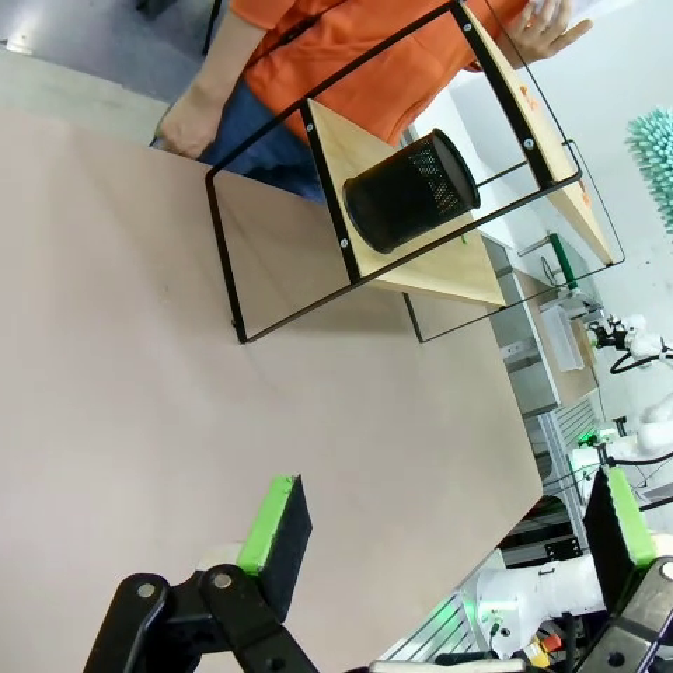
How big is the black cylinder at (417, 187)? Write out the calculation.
True size: about 10.8 cm
Edges: (352, 221), (464, 164)
Apparent size = sqrt((464 - 352)^2 + (221 - 164)^2) = 126 px
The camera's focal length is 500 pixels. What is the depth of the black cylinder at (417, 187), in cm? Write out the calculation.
Distance = focal length * true size / apparent size = 500 * 10.8 / 126 = 42.9 cm
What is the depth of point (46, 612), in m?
0.26
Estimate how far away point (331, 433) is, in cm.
63.6
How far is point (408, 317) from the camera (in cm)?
98.3
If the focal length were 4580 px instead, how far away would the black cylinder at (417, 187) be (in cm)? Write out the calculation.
Distance = focal length * true size / apparent size = 4580 * 10.8 / 126 = 392.6 cm
